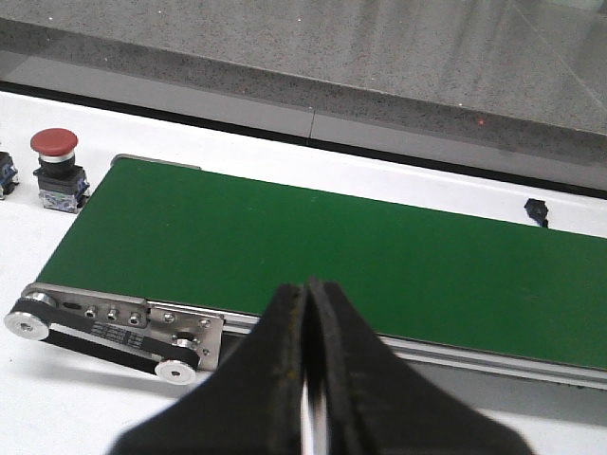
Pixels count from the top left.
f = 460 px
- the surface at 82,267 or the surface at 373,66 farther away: The surface at 373,66
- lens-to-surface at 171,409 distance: 6.4 centimeters
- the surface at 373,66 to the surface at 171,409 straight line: 59.5 centimeters
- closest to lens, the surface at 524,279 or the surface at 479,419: The surface at 479,419
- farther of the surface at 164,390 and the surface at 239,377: The surface at 164,390
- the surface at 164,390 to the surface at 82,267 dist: 10.7 centimeters
